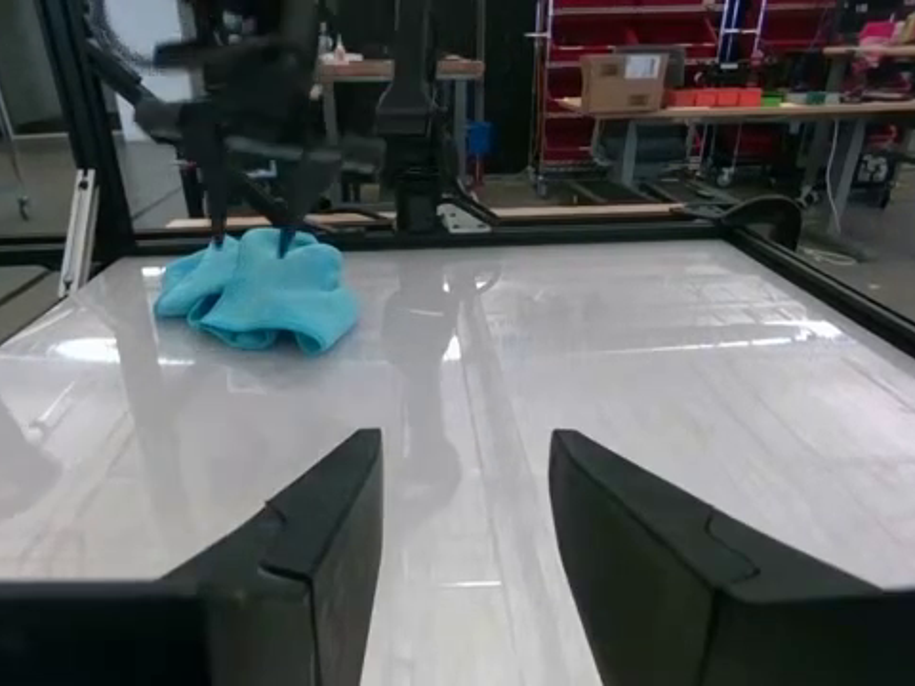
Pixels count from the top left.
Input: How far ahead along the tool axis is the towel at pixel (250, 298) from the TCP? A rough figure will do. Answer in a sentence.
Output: Depth-wise, along the approach, the towel at pixel (250, 298) lies in front of the fingers by 15 inches.
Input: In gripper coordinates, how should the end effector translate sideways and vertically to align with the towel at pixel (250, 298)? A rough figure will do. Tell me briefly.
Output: Shift 5 inches to the left and 3 inches down.
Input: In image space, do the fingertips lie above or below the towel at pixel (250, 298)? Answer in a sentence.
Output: In the image, the fingertips are below the towel at pixel (250, 298).
